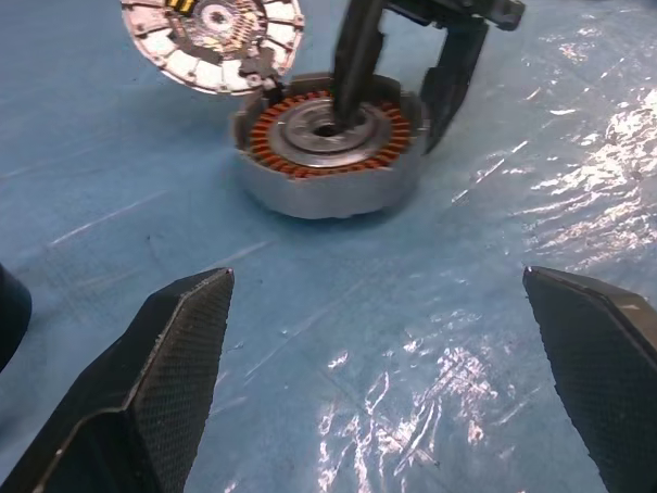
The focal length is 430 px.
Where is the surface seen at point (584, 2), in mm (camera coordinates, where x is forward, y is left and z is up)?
(416, -254, 243)

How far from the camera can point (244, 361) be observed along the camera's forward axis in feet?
0.561

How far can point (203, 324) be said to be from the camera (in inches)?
3.33

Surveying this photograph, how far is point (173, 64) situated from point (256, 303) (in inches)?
5.07

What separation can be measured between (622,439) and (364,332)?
0.389 ft

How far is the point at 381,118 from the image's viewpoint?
0.718ft

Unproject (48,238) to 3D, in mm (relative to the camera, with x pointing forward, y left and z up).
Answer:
(214, 142, 4)

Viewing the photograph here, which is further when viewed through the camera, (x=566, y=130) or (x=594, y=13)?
(x=594, y=13)

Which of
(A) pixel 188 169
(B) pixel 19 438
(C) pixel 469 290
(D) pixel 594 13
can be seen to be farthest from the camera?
(D) pixel 594 13

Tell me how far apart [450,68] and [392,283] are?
0.114 metres

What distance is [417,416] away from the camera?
0.511 ft

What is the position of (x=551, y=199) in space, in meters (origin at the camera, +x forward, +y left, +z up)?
(0.234, -0.123, 0.026)

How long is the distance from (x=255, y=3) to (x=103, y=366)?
0.692 ft

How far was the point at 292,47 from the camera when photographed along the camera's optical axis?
0.758ft

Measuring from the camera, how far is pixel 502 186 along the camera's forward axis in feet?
0.793

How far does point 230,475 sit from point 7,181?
0.217 meters

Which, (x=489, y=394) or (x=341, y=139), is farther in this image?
(x=341, y=139)

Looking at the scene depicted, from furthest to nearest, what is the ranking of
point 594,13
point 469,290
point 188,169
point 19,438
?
point 594,13 → point 188,169 → point 469,290 → point 19,438

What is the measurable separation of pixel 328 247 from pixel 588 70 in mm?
266

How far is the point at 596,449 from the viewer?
0.075 metres

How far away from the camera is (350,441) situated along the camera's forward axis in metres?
0.150

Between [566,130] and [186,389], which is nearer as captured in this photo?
[186,389]

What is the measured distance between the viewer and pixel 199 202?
23.0 centimetres
